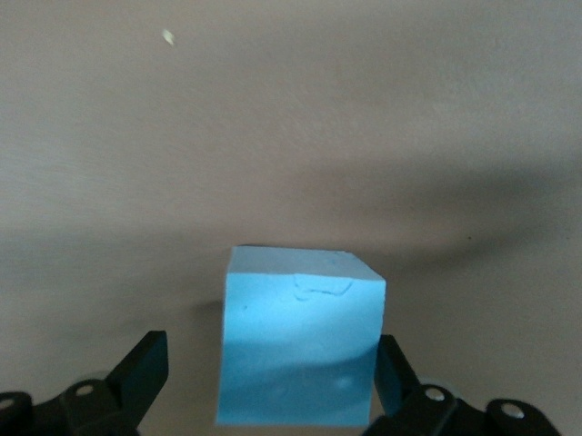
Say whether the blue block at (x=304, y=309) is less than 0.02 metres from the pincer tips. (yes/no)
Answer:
no
